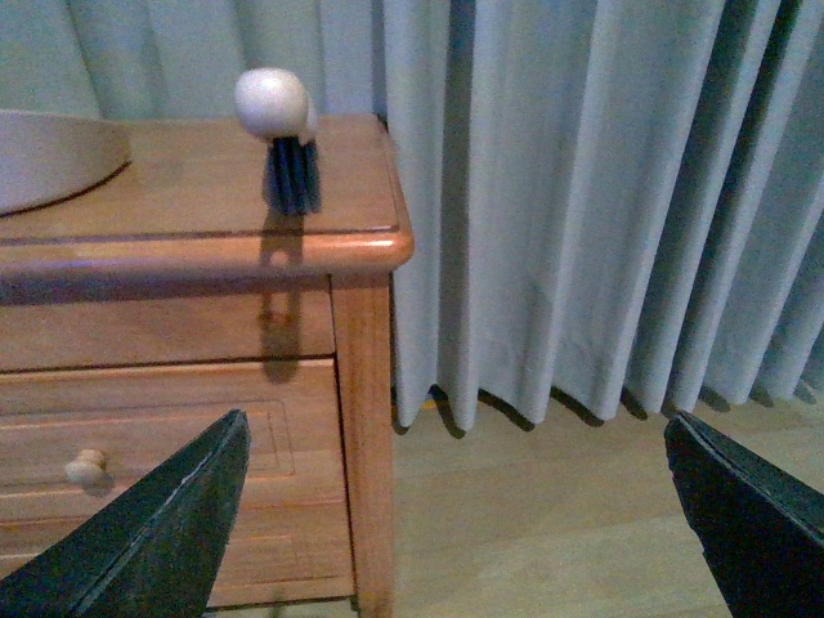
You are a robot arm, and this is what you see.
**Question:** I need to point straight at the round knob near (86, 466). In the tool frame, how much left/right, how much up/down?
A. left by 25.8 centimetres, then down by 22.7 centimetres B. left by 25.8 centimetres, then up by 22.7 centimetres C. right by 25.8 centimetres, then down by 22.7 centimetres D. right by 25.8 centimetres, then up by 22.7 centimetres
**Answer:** A.

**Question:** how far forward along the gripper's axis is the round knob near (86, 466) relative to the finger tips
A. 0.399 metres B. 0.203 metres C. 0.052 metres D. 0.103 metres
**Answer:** B.

